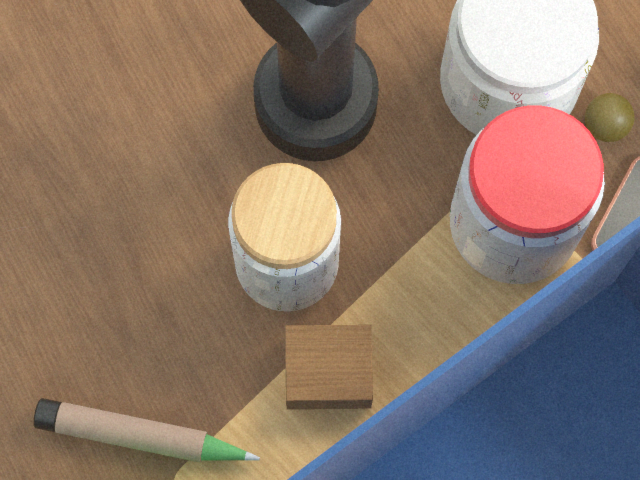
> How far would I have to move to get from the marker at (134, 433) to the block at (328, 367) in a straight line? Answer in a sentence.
I get 11.9 centimetres.
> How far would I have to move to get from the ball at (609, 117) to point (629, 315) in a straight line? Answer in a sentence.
I get 12.0 centimetres.
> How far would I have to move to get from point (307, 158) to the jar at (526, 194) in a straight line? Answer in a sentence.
I get 16.9 centimetres.
